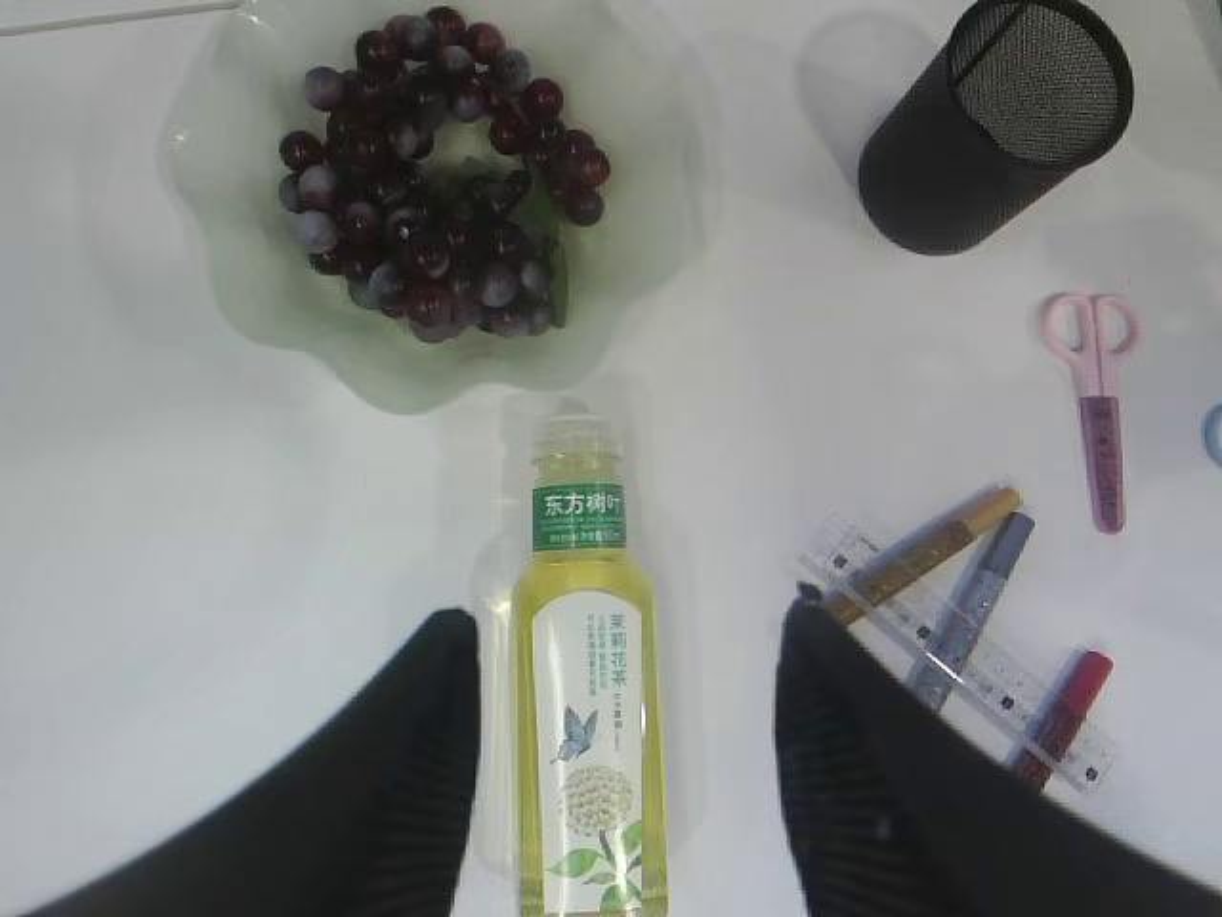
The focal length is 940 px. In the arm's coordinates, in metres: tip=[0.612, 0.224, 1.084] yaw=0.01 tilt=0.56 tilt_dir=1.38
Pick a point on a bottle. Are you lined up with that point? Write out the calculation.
Bottle: at (587, 715)
Going straight down, the gripper lands at: (538, 620)
Gap right in the image ≈ 0.020 m
Gap up in the image ≈ -0.036 m
Image right, in the arm's axes = (cos(yaw), sin(yaw)) = (cos(0.01), sin(0.01)) = (1.000, 0.010)
Image up, in the arm's axes = (-sin(yaw), cos(yaw)) = (-0.010, 1.000)
Move = gap right × image right + gap up × image up = 0.020 × (1.000, 0.010) + (-0.036) × (-0.010, 1.000) = (0.020, -0.036) m
Target = tip + move = (0.612, 0.224) + (0.020, -0.036) = (0.632, 0.188) m
Length of the move = √(0.020² + (-0.036)²) = 0.041 m
Lined up (within 0.02 m)? 0.041 ≥ 0.02, so no
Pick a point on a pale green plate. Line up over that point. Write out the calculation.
Pale green plate: at (239, 104)
Going straight down, the gripper lands at: (538, 620)
Gap right in the image ≈ -0.132 m
Gap up in the image ≈ 0.217 m
Image right, in the arm's axes = (cos(yaw), sin(yaw)) = (cos(0.01), sin(0.01)) = (1.000, 0.010)
Image up, in the arm's axes = (-sin(yaw), cos(yaw)) = (-0.010, 1.000)
Move = gap right × image right + gap up × image up = -0.132 × (1.000, 0.010) + 0.217 × (-0.010, 1.000) = (-0.134, 0.216) m
Target = tip + move = (0.612, 0.224) + (-0.134, 0.216) = (0.478, 0.440) m
Length of the move = √((-0.134)² + 0.216²) = 0.254 m
Lined up before the move (within 0.02 m)? 0.254 ≥ 0.02, so no
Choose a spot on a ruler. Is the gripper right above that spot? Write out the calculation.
Ruler: at (990, 679)
Going straight down, the gripper lands at: (538, 620)
Gap right in the image ≈ 0.214 m
Gap up in the image ≈ -0.027 m
Image right, in the arm's axes = (cos(yaw), sin(yaw)) = (cos(0.01), sin(0.01)) = (1.000, 0.010)
Image up, in the arm's axes = (-sin(yaw), cos(yaw)) = (-0.010, 1.000)
Move = gap right × image right + gap up × image up = 0.214 × (1.000, 0.010) + (-0.027) × (-0.010, 1.000) = (0.214, -0.025) m
Target = tip + move = (0.612, 0.224) + (0.214, -0.025) = (0.826, 0.199) m
Length of the move = √(0.214² + (-0.025)²) = 0.215 m
Lined up (within 0.02 m)? 0.215 ≥ 0.02, so no
